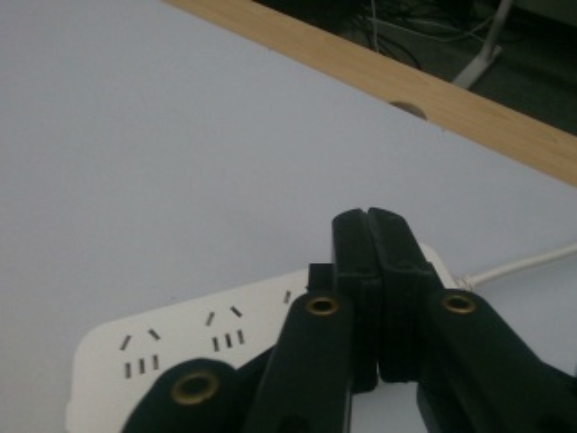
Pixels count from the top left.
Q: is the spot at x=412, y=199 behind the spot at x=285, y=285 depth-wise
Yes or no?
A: Yes
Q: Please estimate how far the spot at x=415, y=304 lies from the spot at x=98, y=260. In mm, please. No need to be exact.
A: 245
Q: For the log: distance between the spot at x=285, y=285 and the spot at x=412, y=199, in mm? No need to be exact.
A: 135
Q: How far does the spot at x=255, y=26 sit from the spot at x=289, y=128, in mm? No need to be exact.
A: 197
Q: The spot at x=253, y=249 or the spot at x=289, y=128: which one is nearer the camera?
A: spot at x=253, y=249
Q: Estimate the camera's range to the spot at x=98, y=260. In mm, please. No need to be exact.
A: 268
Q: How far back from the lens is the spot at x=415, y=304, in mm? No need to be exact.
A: 73
